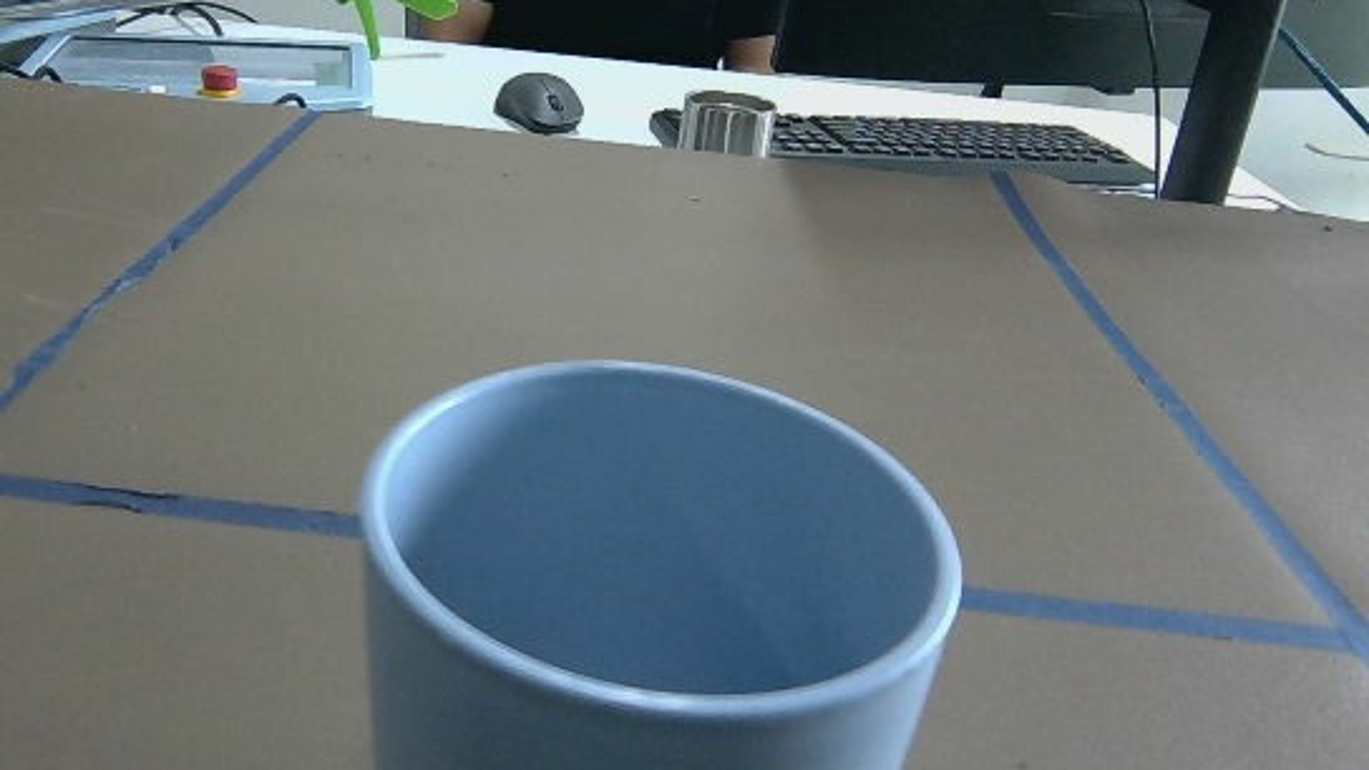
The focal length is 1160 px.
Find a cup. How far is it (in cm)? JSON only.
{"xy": [660, 592], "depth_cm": 19.9}
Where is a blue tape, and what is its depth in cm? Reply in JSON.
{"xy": [1226, 466], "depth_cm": 39.5}
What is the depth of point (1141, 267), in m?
0.57
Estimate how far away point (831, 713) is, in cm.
12.3
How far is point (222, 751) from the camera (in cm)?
24.5
